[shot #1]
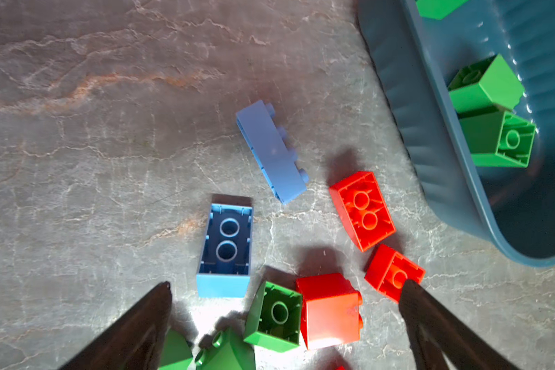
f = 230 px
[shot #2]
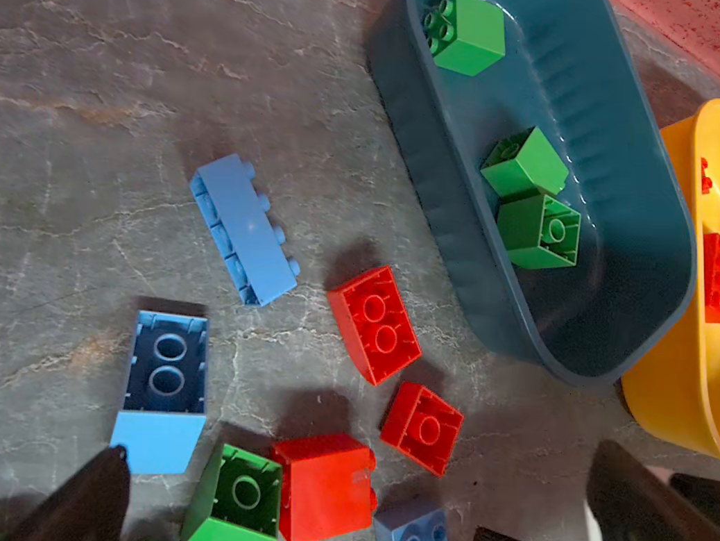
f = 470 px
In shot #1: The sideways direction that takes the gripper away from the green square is left.
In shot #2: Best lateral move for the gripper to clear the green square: left.
